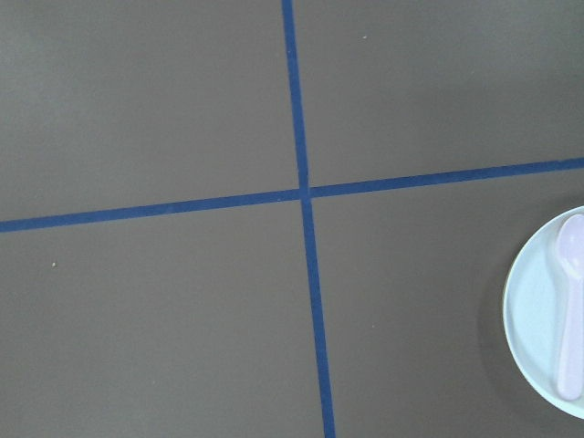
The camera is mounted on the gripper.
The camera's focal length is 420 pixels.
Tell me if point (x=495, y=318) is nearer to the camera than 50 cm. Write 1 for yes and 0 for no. 1
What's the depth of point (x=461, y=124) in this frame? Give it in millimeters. It's about 390 mm away.
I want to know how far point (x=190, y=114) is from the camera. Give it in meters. About 0.390 m from the camera.
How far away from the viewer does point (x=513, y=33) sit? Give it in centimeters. I'd say 39.3 cm.
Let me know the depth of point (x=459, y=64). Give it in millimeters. Estimated at 392 mm.
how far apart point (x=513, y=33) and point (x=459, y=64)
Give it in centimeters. My estimate is 5.9 cm.
